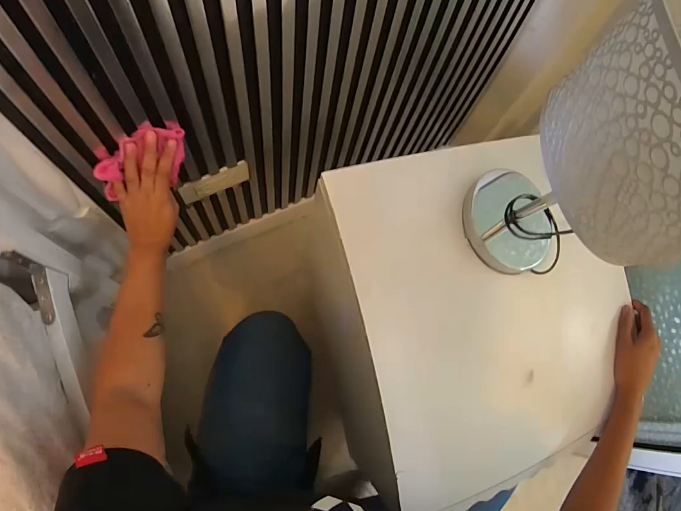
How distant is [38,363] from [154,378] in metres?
0.129

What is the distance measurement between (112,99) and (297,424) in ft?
1.686

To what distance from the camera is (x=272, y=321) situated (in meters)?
0.648

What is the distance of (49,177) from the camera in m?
0.369

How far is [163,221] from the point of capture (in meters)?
0.456

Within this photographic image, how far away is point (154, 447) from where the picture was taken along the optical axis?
0.885 feet

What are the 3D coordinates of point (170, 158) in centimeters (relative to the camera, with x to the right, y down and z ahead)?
(-20.2, -12.1, 43.8)

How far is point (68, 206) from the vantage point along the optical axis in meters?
0.439

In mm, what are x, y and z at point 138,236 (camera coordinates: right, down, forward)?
(-248, -25, 444)

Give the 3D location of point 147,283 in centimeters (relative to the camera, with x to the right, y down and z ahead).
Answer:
(-22.8, 3.3, 42.8)

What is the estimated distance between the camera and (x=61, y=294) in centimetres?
41.2

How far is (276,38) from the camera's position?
72.2cm

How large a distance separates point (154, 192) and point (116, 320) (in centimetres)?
16.5

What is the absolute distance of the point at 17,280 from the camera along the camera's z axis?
500 mm

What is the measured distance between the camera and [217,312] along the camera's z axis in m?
0.843
